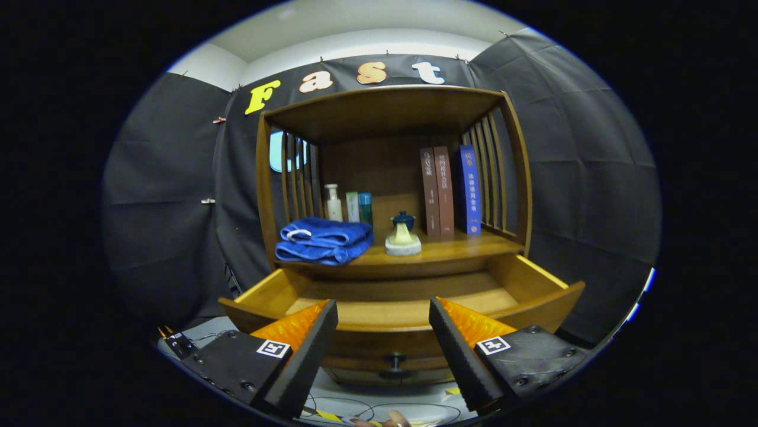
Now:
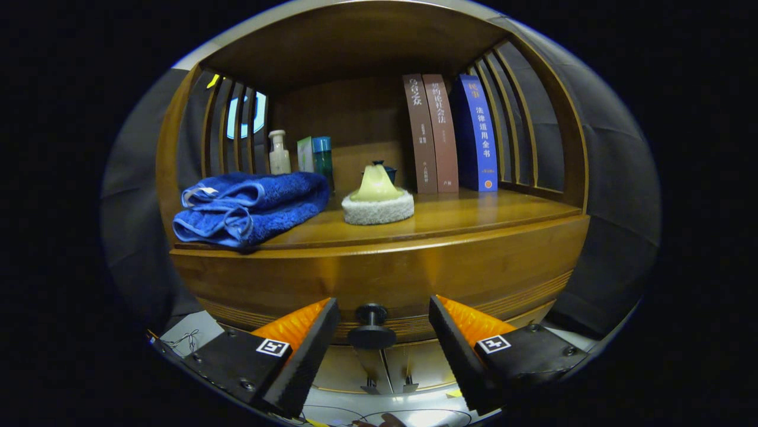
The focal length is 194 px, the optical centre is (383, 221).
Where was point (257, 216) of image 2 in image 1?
[347, 251]
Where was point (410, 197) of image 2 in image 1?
[419, 243]
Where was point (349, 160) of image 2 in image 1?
[381, 206]
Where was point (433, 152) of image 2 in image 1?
[438, 208]
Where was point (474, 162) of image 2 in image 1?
[464, 214]
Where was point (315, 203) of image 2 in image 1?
[367, 241]
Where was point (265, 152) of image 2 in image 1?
[318, 195]
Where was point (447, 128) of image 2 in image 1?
[448, 192]
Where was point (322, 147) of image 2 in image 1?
[365, 201]
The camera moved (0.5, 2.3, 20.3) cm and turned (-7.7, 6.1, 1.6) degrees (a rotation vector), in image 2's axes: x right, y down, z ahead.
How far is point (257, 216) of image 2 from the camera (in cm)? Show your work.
Match in image 1: (347, 251)
Lens distortion: too large to triangulate
Estimated depth ~ 14.4 cm
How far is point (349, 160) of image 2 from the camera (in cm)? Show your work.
Match in image 1: (381, 206)
Lens distortion: too large to triangulate
Estimated depth ~ 45.1 cm
